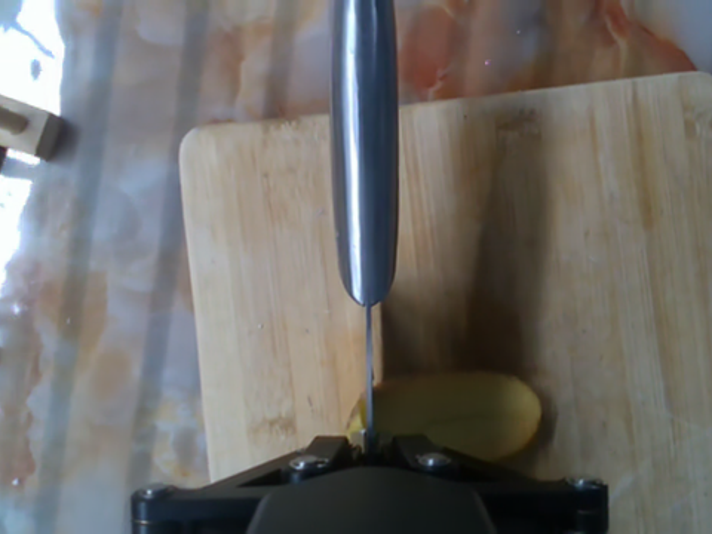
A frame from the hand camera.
depth of the spot at pixel (x=427, y=103)
1) 5.4 inches 2) 48.3 inches 3) 23.3 inches 4) 11.2 inches
4
Work out how far the spot at pixel (x=513, y=322) is from the camera's viewpoint.
1) 5.2 inches 2) 11.1 inches 3) 2.4 inches
2
What's the depth to the spot at pixel (x=18, y=85)?
1) 12.2 inches 2) 19.8 inches
1
